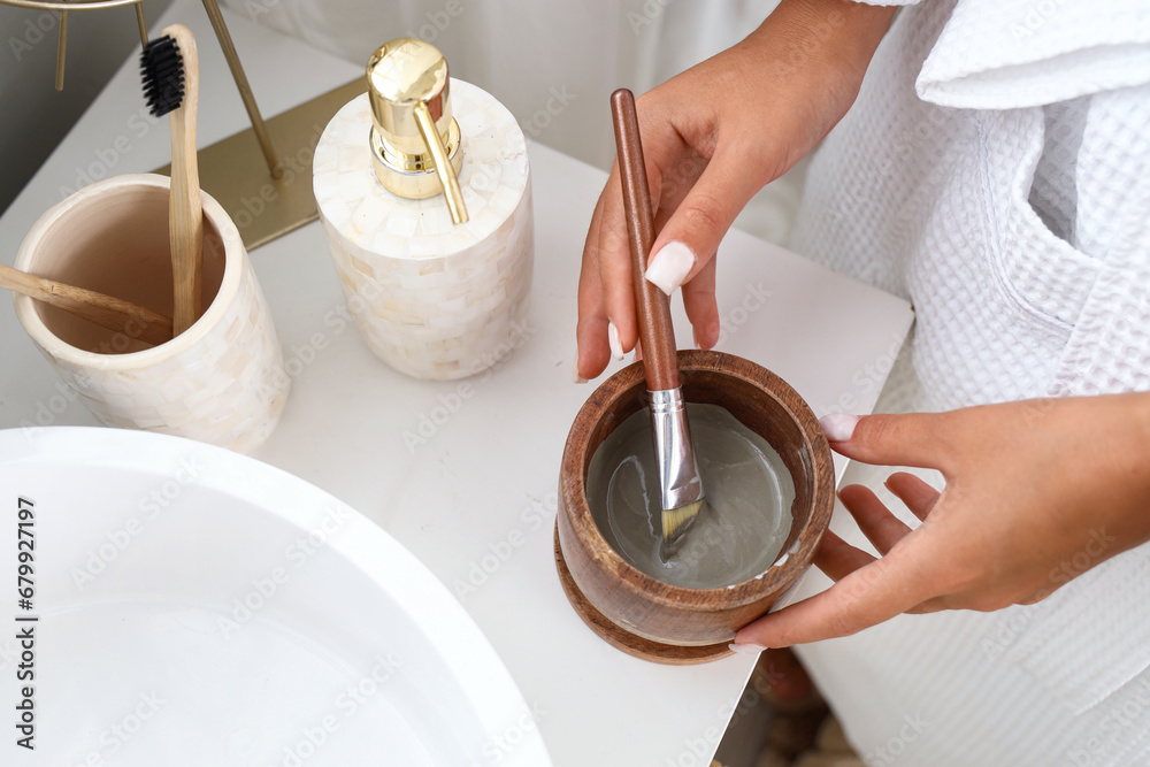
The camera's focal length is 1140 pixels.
The estimated distance from the soap dispenser at 428,215 to the wooden bowl at 654,599 is 17.0 centimeters.
The estimated distance from the bowl rim at 726,591 to pixel 1110,130 is 22.0 centimeters.
The estimated distance from pixel 485,534 to pixel 59,603 is 17.5 centimeters.
